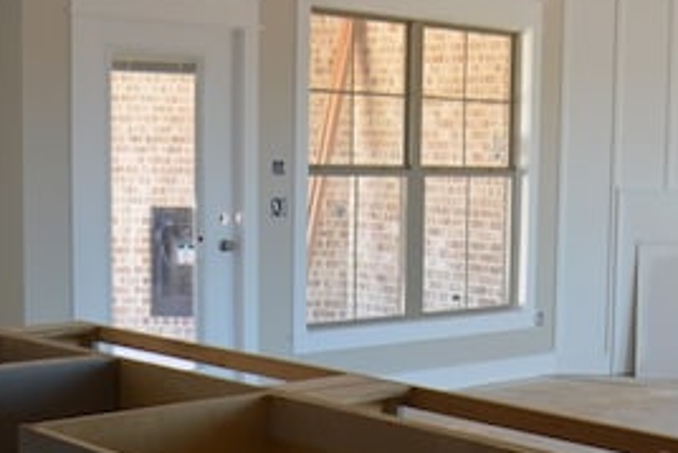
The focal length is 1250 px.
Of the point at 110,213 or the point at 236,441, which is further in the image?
the point at 110,213

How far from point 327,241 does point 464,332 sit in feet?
3.63

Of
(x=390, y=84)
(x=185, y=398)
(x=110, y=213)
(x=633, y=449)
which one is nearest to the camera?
(x=633, y=449)

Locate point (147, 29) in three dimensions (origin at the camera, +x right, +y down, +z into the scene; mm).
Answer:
(-896, -939, 6122)

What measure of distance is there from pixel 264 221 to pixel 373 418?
4007mm

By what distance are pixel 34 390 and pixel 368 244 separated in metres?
4.08

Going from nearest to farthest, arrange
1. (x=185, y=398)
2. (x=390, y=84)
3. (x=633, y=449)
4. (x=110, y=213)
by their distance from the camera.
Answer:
(x=633, y=449)
(x=185, y=398)
(x=110, y=213)
(x=390, y=84)

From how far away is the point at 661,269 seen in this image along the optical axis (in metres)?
8.00

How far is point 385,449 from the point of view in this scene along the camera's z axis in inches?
101

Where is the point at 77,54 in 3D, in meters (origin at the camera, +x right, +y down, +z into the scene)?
(-1.18, -0.78, 5.90)

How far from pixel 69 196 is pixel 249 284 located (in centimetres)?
107

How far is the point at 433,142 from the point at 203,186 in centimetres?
165

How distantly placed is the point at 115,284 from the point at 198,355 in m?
2.65

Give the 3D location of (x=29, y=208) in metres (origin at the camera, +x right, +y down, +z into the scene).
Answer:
(-1.38, -0.08, 5.84)

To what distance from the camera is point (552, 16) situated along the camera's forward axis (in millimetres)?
7813

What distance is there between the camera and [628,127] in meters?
8.00

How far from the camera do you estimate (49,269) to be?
5.91 m

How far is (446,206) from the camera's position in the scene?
7518 mm

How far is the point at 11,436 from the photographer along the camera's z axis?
3181 mm

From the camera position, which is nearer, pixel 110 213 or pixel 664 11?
pixel 110 213

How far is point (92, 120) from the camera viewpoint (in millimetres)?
5975

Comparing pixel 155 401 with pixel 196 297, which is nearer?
pixel 155 401

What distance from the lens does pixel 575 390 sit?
7.45m
